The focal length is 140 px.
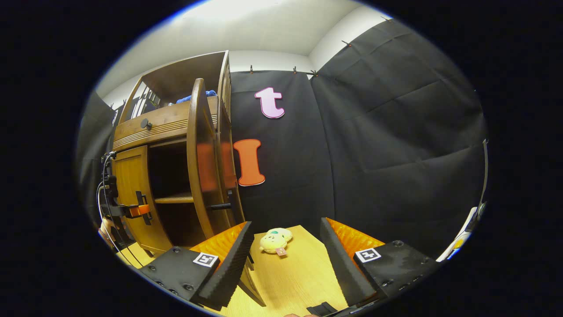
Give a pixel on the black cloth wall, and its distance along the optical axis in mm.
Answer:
[374,154], 699 mm

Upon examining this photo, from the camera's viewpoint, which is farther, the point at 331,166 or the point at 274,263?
the point at 331,166

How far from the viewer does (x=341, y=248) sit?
79 millimetres

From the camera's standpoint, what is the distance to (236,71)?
3.298 feet

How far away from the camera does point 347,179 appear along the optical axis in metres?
0.887

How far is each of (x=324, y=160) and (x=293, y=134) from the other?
31.3 centimetres

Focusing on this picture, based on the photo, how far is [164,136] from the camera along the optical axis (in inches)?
13.52

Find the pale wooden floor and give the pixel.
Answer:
[294, 277]

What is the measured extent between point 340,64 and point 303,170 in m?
1.027

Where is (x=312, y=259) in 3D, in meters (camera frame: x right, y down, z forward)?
(0.125, 0.466, 0.452)

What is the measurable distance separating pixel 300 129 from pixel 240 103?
50.6 cm

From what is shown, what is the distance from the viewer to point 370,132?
718mm

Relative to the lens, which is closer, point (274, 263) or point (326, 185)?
point (274, 263)

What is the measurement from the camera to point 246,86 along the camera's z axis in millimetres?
991

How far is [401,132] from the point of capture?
1.707ft

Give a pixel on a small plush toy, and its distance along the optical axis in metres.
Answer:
(273,241), 0.527 metres

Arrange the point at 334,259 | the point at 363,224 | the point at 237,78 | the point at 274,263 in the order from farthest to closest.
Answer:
the point at 237,78 > the point at 363,224 > the point at 274,263 > the point at 334,259

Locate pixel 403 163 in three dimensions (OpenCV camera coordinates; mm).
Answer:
(611, 7, 519)

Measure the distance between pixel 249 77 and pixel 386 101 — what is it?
3.579ft

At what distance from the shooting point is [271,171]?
2.992 ft
